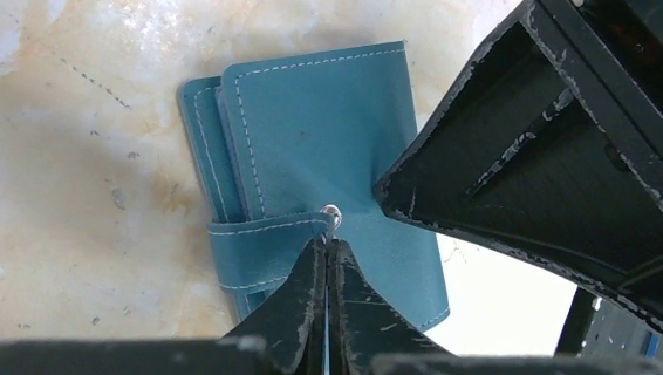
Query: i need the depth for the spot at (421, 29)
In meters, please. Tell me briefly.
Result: 0.199 m.
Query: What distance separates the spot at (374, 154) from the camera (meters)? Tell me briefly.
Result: 0.170 m from the camera.
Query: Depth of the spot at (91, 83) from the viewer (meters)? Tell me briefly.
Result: The spot at (91, 83) sits about 0.138 m away.
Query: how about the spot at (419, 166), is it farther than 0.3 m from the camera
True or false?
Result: False
